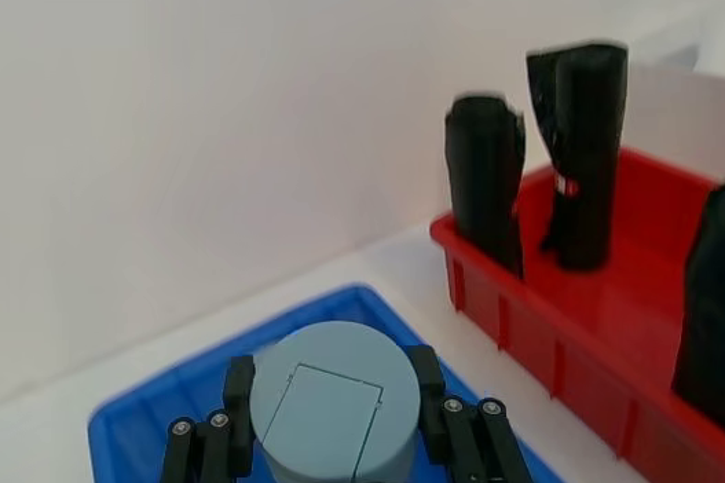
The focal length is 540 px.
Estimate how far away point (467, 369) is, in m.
0.359
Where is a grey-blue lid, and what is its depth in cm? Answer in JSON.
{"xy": [333, 395], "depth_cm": 17.1}
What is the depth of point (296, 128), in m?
0.418
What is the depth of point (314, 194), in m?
0.450
